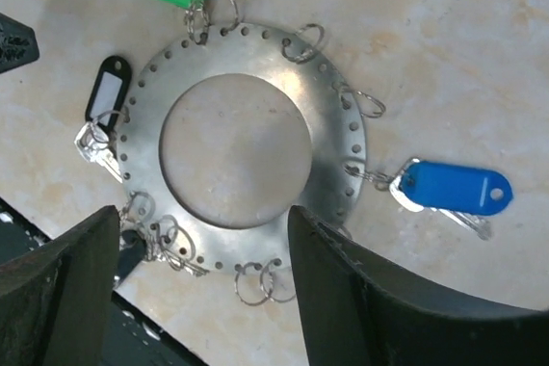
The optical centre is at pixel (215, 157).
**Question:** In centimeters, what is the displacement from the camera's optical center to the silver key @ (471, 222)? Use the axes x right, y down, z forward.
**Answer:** (12.6, 3.2, 20.3)

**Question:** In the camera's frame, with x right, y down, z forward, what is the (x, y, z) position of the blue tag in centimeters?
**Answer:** (11.5, 1.5, 19.9)

